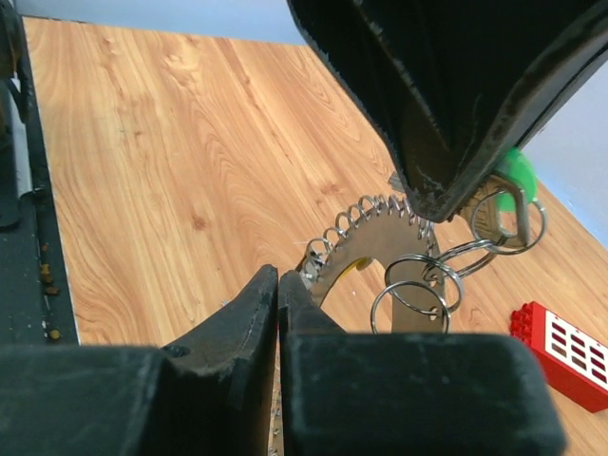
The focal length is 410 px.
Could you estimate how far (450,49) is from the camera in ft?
0.27

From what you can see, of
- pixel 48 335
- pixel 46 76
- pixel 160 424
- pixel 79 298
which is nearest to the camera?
pixel 160 424

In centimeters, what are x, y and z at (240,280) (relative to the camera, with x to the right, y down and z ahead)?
(-5.6, 4.6, 35.9)

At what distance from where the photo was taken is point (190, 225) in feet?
1.23

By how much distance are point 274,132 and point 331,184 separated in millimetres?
101

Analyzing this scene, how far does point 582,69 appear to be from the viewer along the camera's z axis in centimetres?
7.6

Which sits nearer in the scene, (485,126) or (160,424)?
(160,424)

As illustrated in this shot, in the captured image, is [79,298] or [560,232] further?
[560,232]

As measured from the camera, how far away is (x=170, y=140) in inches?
17.20

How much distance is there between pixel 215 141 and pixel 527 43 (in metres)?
0.42

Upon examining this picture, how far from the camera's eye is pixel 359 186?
0.50 m

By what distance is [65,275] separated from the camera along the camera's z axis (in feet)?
1.01

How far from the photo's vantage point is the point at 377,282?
41.5 centimetres

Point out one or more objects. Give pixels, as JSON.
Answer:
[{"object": "keyring", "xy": [417, 286]}]

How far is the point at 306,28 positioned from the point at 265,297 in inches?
2.72

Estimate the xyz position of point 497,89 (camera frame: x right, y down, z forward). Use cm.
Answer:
(3.6, -2.6, 7.6)

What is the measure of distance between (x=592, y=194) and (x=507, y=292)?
0.30 m

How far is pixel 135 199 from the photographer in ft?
1.22
